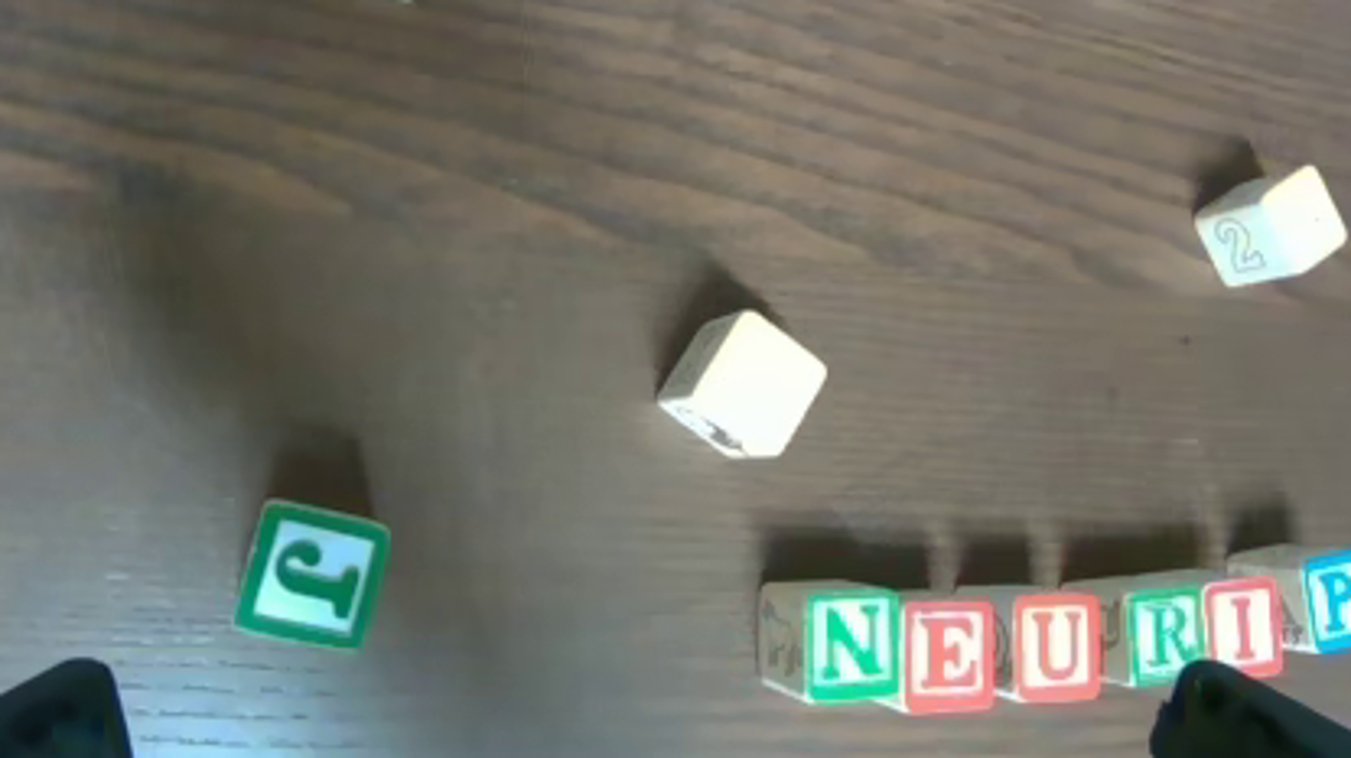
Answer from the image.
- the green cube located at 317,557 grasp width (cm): 3.0
